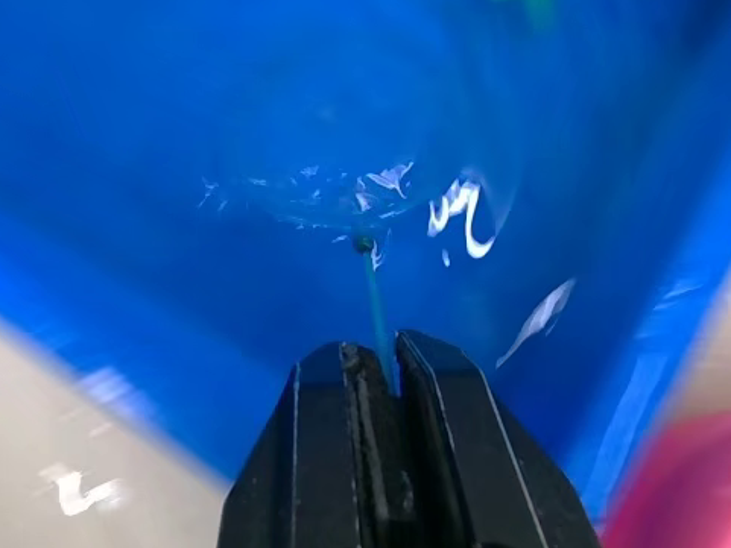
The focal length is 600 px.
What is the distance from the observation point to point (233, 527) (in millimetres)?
57

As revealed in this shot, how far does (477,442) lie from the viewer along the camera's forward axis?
0.06m

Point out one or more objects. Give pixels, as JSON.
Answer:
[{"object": "net", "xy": [373, 286]}]

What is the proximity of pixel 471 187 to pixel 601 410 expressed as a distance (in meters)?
0.08

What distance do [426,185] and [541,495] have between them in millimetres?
112

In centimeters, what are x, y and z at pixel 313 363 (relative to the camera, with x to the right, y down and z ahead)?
(-0.7, 1.2, 7.7)

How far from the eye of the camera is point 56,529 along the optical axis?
0.633 feet

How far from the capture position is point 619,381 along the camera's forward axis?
96 mm

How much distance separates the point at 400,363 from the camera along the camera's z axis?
0.08 m

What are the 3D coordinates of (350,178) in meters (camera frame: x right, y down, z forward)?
(-0.004, -0.026, 0.161)

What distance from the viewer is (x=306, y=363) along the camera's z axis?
0.252ft

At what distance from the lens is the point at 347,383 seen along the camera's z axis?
72 mm

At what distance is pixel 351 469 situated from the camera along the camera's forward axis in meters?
0.06
